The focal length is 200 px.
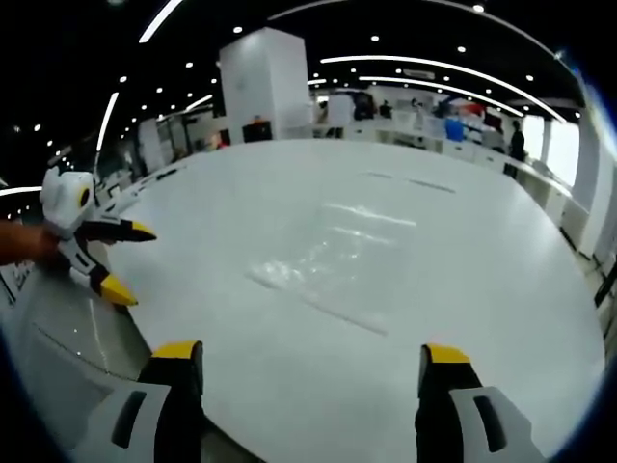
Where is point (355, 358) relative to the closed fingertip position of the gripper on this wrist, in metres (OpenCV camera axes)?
(0.028, 0.039, 0.021)

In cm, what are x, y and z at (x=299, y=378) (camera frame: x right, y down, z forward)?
(-0.7, 10.6, 13.8)

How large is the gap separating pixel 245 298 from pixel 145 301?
15.4cm

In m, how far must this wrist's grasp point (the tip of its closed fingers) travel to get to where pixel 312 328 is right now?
0.053

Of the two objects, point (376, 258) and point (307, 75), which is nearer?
point (376, 258)

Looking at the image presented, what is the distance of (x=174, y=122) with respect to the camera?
2.993 metres

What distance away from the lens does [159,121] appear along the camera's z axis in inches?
105.04

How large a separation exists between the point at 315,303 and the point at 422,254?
159mm

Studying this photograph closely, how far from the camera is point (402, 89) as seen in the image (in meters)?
3.519

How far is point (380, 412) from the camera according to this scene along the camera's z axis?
0.107 m

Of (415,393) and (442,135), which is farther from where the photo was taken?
(442,135)

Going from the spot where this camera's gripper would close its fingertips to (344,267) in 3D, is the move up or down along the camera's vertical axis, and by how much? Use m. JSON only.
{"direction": "up", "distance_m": 0.029}

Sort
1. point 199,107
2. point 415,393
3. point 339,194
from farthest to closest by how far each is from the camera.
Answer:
point 199,107
point 339,194
point 415,393

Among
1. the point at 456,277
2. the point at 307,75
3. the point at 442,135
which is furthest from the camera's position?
the point at 307,75

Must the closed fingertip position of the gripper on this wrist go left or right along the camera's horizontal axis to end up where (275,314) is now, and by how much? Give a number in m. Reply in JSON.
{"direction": "left", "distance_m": 0.044}

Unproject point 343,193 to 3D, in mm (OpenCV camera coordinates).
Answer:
(73, -109, 410)

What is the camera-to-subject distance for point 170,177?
0.783 m

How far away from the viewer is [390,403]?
0.111 m

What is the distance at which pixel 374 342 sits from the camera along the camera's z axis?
0.158 m

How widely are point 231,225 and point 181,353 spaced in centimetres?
29.1

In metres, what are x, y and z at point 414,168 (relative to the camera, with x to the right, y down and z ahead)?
(0.341, -0.250, 0.562)

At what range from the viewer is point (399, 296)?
195 millimetres

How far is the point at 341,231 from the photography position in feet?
0.972

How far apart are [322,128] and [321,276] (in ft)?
8.277

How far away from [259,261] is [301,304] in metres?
0.087

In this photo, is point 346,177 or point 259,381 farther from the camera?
point 346,177

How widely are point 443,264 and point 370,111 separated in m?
3.769
